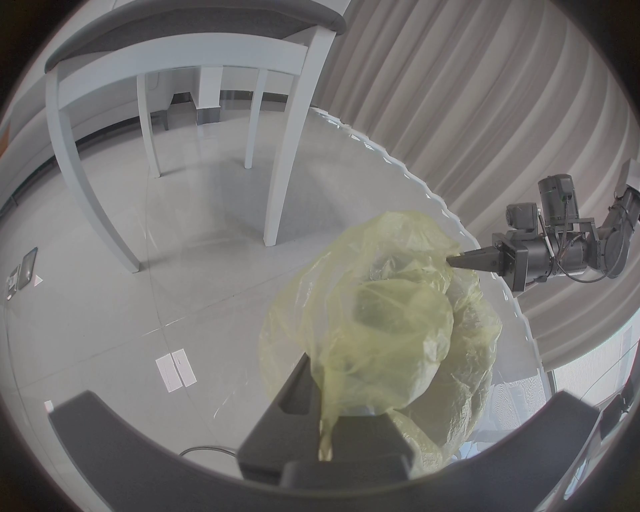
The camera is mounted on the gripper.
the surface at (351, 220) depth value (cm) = 59.9
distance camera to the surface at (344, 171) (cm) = 81.7
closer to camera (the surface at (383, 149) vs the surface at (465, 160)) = surface at (465, 160)
